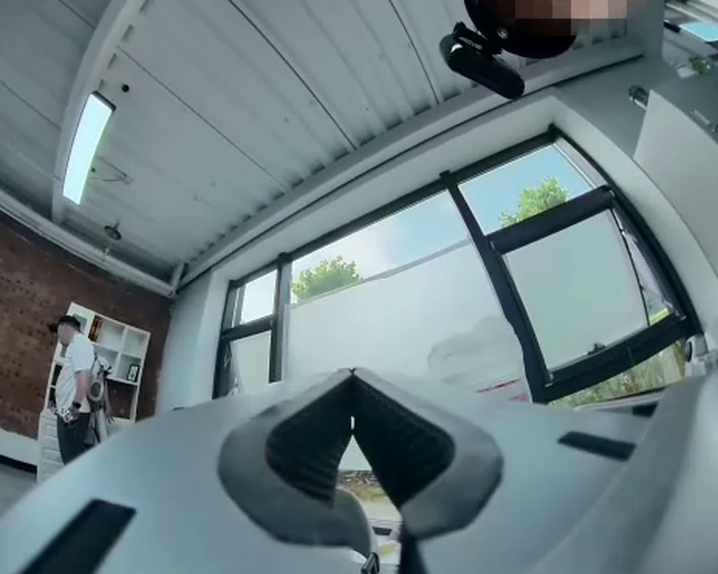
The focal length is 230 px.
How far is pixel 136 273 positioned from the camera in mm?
2143

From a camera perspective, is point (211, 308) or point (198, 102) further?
point (211, 308)

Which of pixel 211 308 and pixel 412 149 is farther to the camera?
pixel 211 308

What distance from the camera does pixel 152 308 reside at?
243.8 centimetres

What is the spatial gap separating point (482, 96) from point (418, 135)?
0.523 meters

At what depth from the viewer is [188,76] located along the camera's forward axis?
888mm

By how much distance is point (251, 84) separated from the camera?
1.050m

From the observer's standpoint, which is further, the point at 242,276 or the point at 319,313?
the point at 242,276

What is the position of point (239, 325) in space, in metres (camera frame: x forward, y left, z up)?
(2.267, 1.236, -0.427)

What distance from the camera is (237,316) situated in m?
2.486

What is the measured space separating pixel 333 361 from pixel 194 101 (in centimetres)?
206.2

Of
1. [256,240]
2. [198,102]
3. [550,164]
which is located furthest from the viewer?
[256,240]

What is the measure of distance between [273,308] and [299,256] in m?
0.564

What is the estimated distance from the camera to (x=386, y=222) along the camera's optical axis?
1815 millimetres

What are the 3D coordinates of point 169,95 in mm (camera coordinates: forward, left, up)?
(951, 1269, 1239)

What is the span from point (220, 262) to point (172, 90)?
5.908ft

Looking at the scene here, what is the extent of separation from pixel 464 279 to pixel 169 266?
3.577 m

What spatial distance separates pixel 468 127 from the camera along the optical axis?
1262mm

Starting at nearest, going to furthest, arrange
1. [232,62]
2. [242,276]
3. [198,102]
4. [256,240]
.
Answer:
1. [232,62]
2. [198,102]
3. [256,240]
4. [242,276]

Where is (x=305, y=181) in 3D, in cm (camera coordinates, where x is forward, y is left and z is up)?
(180.2, 45.0, 88.4)

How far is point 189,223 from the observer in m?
2.054

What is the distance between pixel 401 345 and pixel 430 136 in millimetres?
1416

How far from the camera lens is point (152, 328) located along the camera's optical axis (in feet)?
7.827
